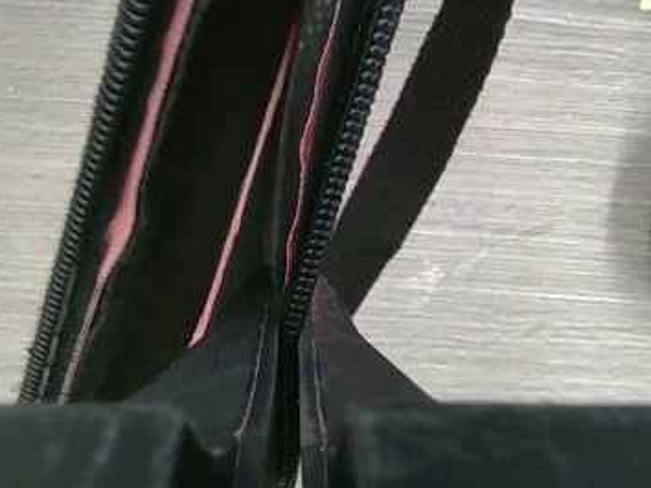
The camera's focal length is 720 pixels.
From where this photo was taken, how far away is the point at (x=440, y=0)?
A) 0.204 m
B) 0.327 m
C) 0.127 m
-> B) 0.327 m
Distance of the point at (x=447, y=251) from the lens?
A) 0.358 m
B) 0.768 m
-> A) 0.358 m
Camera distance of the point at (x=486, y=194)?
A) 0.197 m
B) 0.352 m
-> B) 0.352 m
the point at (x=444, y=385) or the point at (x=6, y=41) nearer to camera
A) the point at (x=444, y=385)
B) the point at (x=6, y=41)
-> B) the point at (x=6, y=41)
